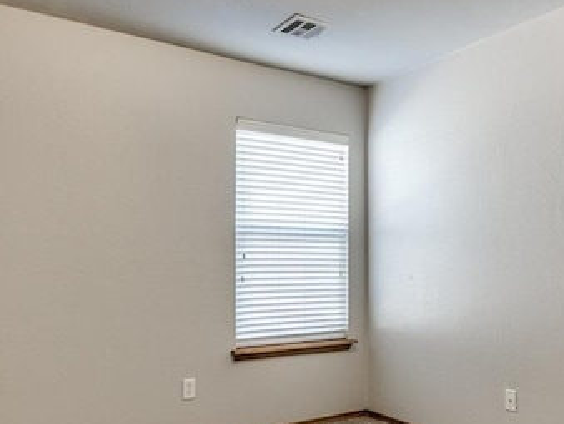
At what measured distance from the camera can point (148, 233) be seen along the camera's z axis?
330cm

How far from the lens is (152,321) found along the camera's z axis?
3.27 meters

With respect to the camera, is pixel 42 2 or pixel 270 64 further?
pixel 270 64

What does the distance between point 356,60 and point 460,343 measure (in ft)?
6.19

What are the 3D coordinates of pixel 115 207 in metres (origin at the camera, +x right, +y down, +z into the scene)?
(-0.92, -0.02, 3.21)

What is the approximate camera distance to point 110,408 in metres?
3.11

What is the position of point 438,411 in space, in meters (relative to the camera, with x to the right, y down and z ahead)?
(0.99, 1.26, 3.42)

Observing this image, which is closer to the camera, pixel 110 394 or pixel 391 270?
pixel 110 394

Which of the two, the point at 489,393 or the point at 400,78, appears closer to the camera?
the point at 489,393

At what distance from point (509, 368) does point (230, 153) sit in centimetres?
209

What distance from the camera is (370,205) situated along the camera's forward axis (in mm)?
4114

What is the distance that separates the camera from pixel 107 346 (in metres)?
3.13

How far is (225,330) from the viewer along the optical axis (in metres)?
3.50

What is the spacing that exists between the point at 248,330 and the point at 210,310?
307 millimetres

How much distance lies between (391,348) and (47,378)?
2.16m

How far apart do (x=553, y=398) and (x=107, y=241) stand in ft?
8.24

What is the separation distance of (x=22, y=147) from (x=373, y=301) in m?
2.44

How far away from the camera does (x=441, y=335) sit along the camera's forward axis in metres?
3.44

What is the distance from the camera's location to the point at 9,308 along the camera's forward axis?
114 inches

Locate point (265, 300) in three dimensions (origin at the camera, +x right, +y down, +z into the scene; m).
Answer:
(-0.10, 0.59, 3.70)

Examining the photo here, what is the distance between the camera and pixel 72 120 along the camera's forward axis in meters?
3.14
